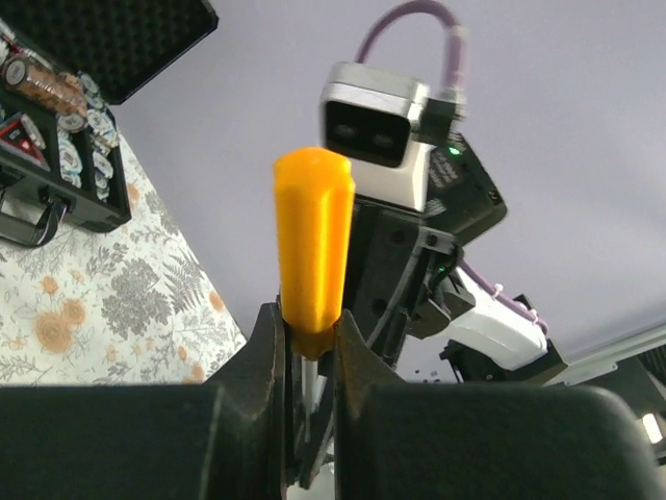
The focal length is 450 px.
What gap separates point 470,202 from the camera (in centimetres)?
28.1

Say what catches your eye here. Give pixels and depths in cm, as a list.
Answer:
- case [2, 126]: 44.9 cm
- orange handle [314, 240]: 9.8 cm

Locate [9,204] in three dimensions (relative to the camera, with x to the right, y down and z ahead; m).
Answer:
(-0.338, -0.047, 0.455)

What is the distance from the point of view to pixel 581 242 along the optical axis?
83.1cm

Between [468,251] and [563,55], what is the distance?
1.183 ft

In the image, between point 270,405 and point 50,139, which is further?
point 50,139

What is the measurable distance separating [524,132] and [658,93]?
220 mm

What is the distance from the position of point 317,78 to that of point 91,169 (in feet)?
1.347

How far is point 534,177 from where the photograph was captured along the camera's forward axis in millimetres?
801

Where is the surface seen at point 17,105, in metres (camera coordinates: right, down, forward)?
(-0.348, -0.159, 0.480)

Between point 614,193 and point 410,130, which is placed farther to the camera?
point 614,193

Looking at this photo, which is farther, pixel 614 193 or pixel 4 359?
pixel 614 193

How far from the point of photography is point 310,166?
0.091 meters

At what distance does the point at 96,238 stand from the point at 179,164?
29.4 cm

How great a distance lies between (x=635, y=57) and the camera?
742 mm

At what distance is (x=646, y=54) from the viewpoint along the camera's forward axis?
74.0cm

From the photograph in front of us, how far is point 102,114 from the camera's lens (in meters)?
0.622

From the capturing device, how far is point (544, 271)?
851 mm
